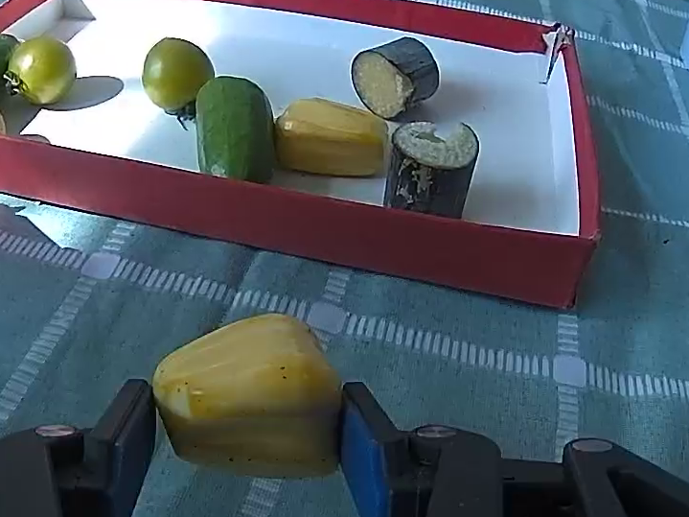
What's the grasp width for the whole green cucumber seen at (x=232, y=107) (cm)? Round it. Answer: The true width of the whole green cucumber seen at (x=232, y=107) is 3 cm.
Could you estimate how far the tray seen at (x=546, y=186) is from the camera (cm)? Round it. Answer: The tray seen at (x=546, y=186) appears at a camera distance of 31 cm.
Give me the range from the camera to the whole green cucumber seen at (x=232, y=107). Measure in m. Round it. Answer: Seen from the camera, the whole green cucumber seen at (x=232, y=107) lies at a depth of 0.29 m.
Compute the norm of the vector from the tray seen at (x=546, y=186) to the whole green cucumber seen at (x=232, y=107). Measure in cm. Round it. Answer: The straight-line distance between the tray seen at (x=546, y=186) and the whole green cucumber seen at (x=232, y=107) is 15 cm.
